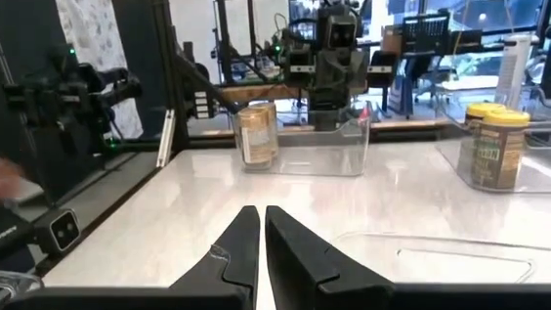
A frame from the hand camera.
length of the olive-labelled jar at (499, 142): 0.111 meters
